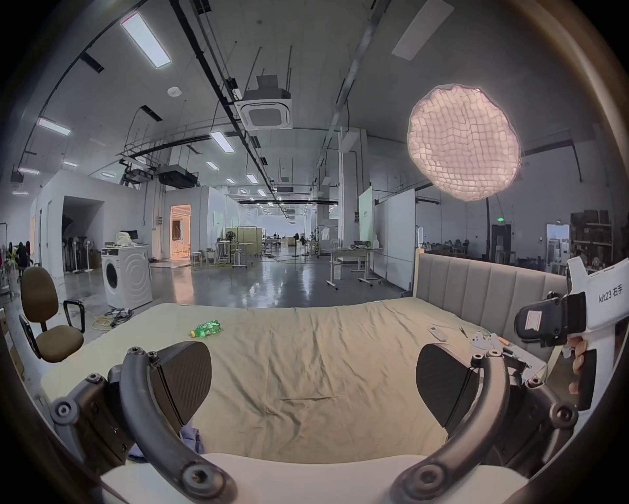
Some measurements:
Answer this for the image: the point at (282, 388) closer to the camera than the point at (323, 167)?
yep

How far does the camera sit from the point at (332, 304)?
8.7 feet

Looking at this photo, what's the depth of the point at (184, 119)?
13.5 feet

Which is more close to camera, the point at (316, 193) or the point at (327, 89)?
the point at (327, 89)

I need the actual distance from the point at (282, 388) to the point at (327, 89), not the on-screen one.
20.2 feet

